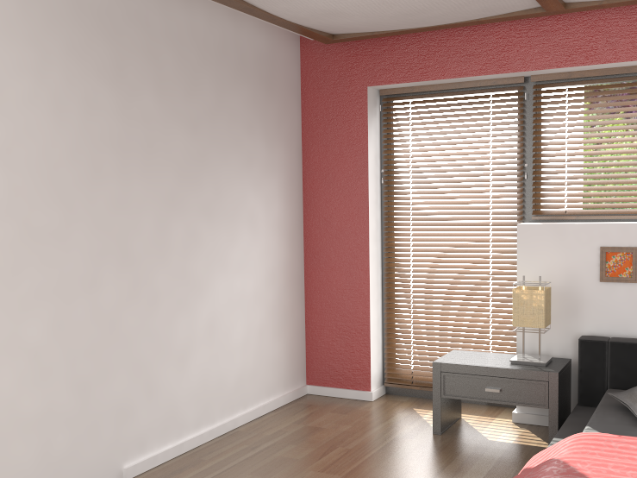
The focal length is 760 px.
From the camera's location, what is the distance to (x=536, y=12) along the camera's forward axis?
4266 mm

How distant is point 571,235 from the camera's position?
14.5ft

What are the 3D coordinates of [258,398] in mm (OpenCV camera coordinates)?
(-384, 1012, 4825)

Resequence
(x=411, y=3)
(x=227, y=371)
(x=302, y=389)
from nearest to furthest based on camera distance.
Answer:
(x=411, y=3) → (x=227, y=371) → (x=302, y=389)

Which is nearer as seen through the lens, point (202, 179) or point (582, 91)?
point (202, 179)

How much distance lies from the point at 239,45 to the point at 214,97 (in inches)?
17.1

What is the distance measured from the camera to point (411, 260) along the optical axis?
5.24 m

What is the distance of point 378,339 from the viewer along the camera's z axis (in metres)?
5.28

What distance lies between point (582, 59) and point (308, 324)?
2454 millimetres

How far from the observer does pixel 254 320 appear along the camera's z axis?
4.78 m

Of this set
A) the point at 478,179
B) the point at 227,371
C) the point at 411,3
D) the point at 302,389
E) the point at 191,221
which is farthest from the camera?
the point at 302,389

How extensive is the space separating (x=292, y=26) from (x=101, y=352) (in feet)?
7.05

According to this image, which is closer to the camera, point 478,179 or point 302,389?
point 478,179

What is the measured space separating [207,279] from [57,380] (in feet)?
3.91

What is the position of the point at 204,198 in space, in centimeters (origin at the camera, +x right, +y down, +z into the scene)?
(-64, -23, 431)

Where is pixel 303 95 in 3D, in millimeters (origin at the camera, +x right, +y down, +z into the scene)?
(-101, -985, 5291)

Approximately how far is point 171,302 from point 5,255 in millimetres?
1111

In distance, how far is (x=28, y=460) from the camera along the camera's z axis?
10.5 ft

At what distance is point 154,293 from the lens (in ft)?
12.9

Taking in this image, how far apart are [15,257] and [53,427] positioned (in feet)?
2.55

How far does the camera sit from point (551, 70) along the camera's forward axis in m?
4.58

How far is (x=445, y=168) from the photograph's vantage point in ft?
16.6

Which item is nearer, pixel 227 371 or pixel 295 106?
pixel 227 371
